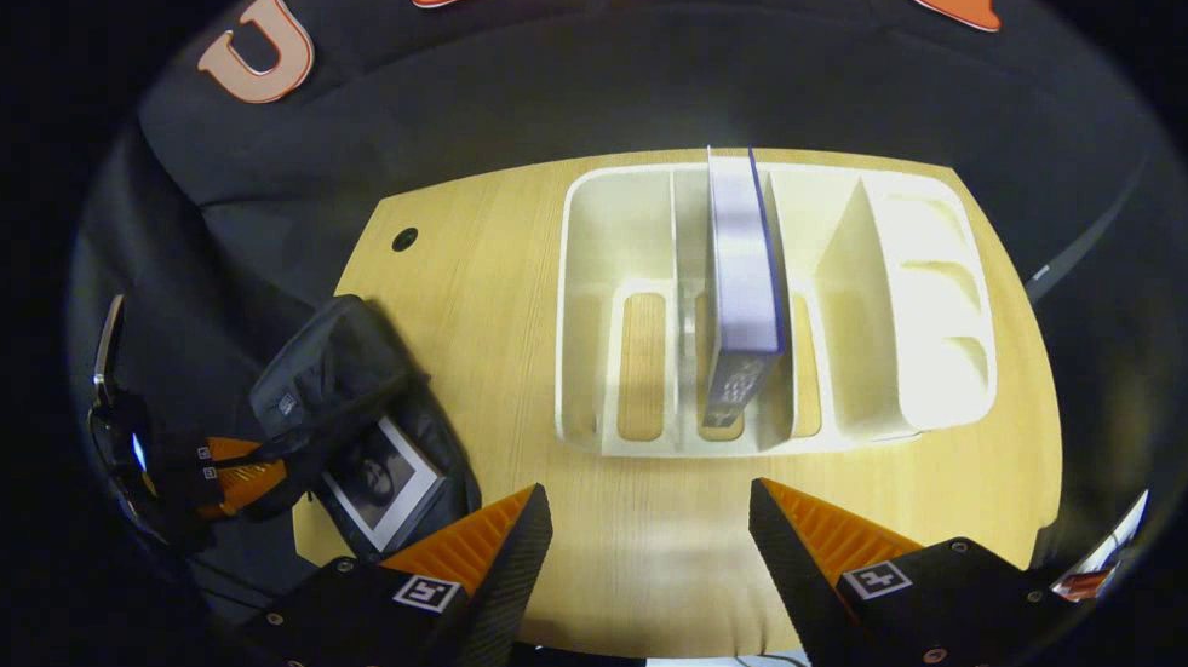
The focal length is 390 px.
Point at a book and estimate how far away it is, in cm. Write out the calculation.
Position in the image: (741, 274)
Opposite edges: (711, 286), (778, 288)
Size in pixels = √((778 − 711)² + (288 − 286)²) = 67 px
Real size ≈ 3.1 cm
Depth = focal length × real size ÷ size in pixels = 390 × 3.1 ÷ 67 = 18.0 cm
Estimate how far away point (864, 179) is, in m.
0.249
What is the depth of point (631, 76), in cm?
36.7
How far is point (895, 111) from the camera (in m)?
0.343
